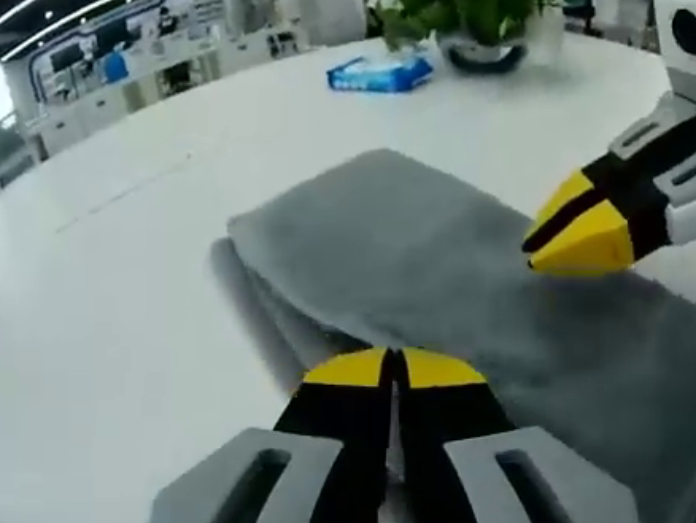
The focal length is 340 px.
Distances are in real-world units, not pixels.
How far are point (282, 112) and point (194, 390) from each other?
0.452 metres

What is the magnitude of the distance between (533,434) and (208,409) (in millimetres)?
163

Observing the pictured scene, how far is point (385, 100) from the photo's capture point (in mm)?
468

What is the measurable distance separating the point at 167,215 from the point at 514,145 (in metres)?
0.379

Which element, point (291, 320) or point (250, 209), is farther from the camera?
point (250, 209)

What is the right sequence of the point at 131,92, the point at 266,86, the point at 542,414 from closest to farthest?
the point at 542,414
the point at 266,86
the point at 131,92

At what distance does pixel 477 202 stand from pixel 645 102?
52.6cm

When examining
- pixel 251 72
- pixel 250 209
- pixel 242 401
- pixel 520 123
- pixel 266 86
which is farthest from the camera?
pixel 251 72

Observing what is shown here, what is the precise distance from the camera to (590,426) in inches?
4.39

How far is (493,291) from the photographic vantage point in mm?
178

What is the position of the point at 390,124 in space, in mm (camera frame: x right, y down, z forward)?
(51, -170, 395)

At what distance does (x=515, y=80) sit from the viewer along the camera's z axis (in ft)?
1.613

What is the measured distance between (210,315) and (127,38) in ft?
18.905

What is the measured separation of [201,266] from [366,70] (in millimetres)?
440

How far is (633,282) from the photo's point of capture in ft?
0.497

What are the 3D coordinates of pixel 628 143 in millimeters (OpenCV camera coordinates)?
(145, -56, 122)

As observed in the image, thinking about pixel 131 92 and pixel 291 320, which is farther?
pixel 131 92

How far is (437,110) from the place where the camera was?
0.412 metres

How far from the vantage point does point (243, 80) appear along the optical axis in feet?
2.506

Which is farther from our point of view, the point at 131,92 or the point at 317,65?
the point at 131,92

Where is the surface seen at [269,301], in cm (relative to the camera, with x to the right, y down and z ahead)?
(-4.9, 2.5, 20.5)

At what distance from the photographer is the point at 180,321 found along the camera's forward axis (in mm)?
213

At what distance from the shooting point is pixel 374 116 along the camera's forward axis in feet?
1.388
